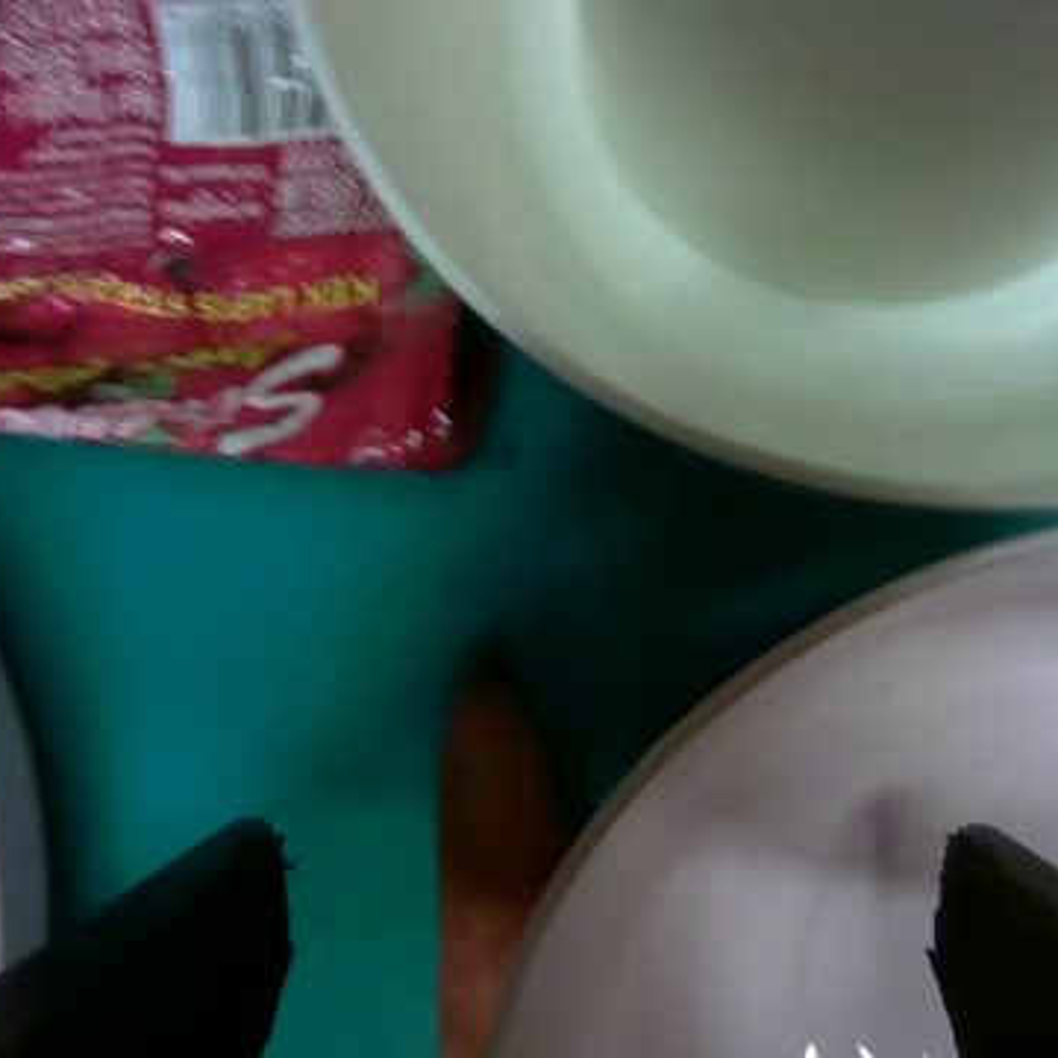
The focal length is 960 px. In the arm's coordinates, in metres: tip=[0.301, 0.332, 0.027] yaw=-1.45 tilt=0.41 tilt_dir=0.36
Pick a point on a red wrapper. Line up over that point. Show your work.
Red wrapper: pixel (33, 221)
Where the gripper would land: (622, 819)
Offset right in the picture ~ -0.076 m
Offset up in the picture ~ 0.072 m
Picture right, in the arm's axes = (cos(yaw), sin(yaw)) = (cos(-1.45), sin(-1.45)) = (0.121, -0.993)
Picture up, in the arm's axes = (-sin(yaw), cos(yaw)) = (0.993, 0.121)
Move = offset right * picture right + offset up * picture up = -0.076 * (0.121, -0.993) + 0.072 * (0.993, 0.121) = (0.062, 0.084) m
Goal = tip + move = (0.301, 0.332) + (0.062, 0.084) = (0.363, 0.416) m
Length of the move = sqrt(0.062**2 + 0.084**2) = 0.104 m
Lined up before the move (within 0.02 m)? 0.104 >= 0.02, so no
